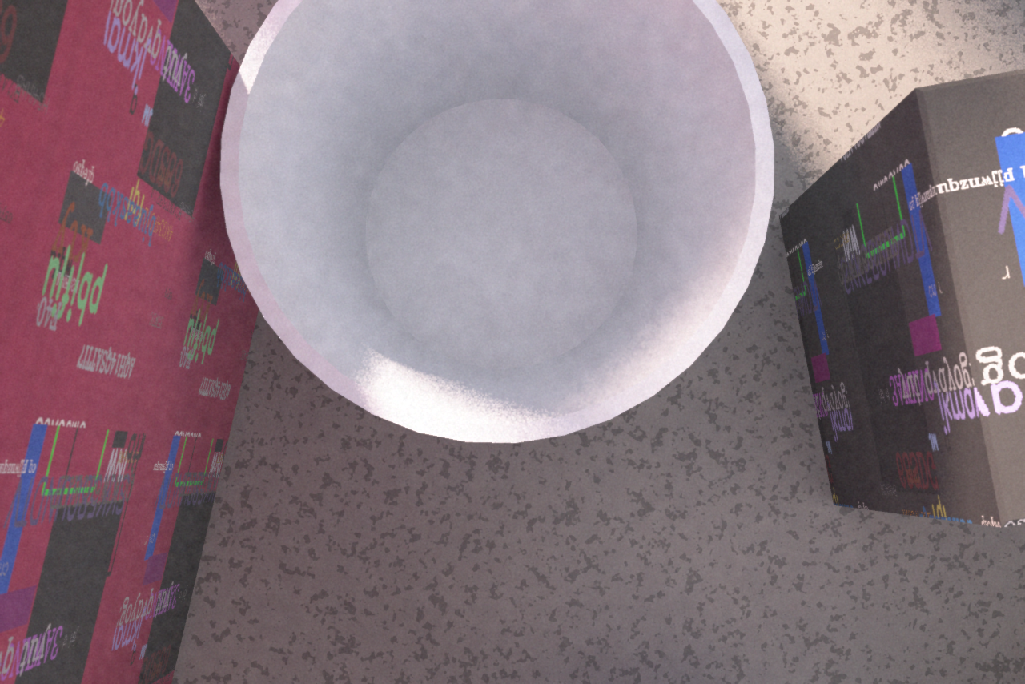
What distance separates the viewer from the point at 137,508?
10.86 inches

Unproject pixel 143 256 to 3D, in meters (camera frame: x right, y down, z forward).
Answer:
(-0.055, -0.013, 0.243)

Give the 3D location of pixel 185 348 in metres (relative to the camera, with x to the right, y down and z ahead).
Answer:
(-0.057, 0.001, 0.286)

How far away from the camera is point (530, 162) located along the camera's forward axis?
349mm

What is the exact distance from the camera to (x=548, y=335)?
13.64 inches

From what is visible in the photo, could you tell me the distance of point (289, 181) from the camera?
0.971 feet

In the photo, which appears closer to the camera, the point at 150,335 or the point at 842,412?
the point at 150,335

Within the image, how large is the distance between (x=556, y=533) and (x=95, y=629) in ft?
0.369

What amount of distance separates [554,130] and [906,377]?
113mm

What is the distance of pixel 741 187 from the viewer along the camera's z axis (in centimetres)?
27.7

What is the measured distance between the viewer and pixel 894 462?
0.934 feet

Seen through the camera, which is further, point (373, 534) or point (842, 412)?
point (373, 534)

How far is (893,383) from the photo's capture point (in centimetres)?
27.5

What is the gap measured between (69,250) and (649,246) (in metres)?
0.155

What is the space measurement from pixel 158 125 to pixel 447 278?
11.9 cm

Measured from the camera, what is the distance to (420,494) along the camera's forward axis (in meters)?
0.348

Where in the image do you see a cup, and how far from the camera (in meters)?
(496, 201), 0.349 meters

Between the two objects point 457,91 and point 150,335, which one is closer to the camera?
point 150,335
